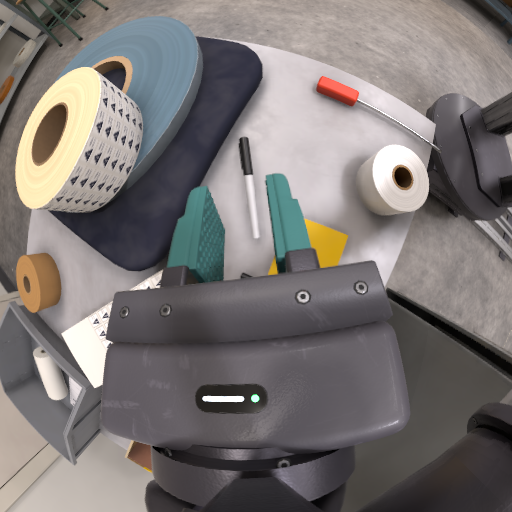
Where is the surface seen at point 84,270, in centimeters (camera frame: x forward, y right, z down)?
(33.5, -31.7, 2.7)

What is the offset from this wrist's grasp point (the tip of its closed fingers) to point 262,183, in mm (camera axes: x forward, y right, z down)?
(165, 16, -68)

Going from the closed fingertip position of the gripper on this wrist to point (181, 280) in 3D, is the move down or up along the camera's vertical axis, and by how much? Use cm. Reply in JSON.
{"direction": "down", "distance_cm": 3.8}

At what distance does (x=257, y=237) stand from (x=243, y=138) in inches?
5.33

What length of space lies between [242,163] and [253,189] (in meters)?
0.039

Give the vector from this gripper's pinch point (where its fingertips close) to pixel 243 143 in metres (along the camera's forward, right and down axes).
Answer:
(0.148, -0.009, -0.120)

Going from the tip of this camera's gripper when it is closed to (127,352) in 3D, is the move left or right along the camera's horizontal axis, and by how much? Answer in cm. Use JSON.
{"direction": "left", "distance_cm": 3.4}

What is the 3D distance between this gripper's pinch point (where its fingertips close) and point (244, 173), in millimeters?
174

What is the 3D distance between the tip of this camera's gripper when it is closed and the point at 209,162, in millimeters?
181

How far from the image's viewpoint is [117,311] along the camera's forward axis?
70 millimetres

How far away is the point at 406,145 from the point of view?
0.265 m

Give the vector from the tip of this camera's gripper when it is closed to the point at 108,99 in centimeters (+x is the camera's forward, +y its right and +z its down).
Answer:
(3.4, -14.7, -13.5)

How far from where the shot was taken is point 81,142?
15.4 centimetres

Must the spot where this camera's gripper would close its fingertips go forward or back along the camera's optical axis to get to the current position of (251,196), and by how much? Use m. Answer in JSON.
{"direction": "forward", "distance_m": 0.157}

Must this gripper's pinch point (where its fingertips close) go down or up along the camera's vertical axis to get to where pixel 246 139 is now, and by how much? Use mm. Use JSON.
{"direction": "up", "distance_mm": 127}

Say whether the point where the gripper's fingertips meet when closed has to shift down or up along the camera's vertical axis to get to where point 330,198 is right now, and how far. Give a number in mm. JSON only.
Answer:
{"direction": "up", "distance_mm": 48}

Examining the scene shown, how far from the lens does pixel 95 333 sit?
0.271m

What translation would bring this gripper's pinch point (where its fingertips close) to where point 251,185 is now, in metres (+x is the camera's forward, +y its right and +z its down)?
(0.156, 0.002, -0.062)

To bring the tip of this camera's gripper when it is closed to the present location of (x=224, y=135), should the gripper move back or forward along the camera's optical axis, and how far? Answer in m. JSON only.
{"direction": "forward", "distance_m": 0.140}
